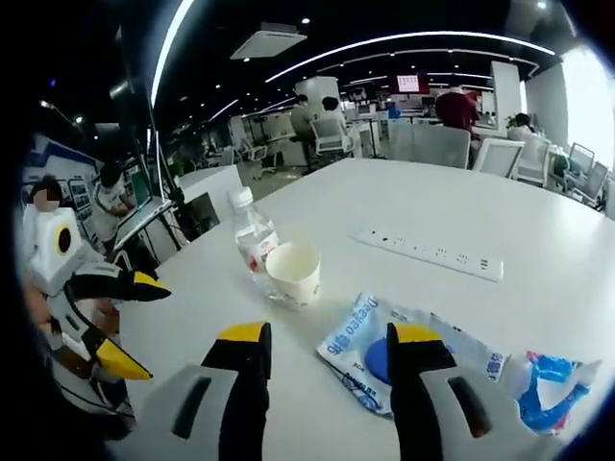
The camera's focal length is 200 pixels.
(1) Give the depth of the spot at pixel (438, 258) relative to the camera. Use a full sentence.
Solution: The spot at pixel (438, 258) is at a depth of 32.2 centimetres.
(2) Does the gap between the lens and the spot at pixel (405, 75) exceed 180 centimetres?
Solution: Yes.
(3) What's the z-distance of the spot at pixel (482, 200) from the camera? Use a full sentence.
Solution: The camera is separated from the spot at pixel (482, 200) by 46.0 centimetres.
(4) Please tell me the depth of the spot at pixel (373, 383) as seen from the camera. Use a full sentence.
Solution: In camera coordinates, the spot at pixel (373, 383) has a depth of 17.1 centimetres.
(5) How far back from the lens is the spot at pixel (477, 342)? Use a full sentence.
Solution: The spot at pixel (477, 342) is at a depth of 16.9 centimetres.
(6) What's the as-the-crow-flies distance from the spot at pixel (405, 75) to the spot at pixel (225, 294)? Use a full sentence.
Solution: Taking depth into account, the spot at pixel (405, 75) and the spot at pixel (225, 294) are 357.1 centimetres apart.
